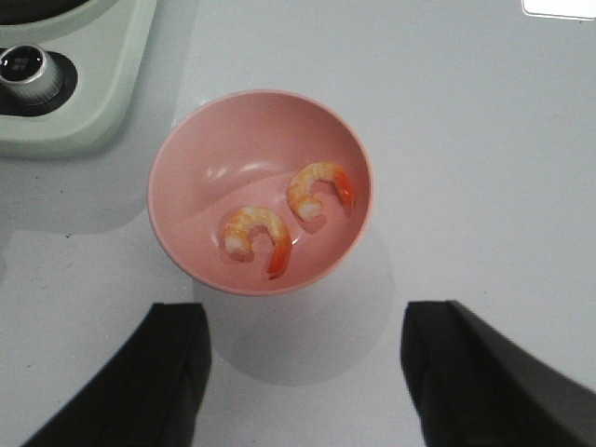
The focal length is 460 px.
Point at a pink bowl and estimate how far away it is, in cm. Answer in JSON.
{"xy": [230, 157], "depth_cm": 32.1}
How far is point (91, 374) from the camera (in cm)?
29.3
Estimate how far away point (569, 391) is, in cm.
7.7
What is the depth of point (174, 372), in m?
0.088
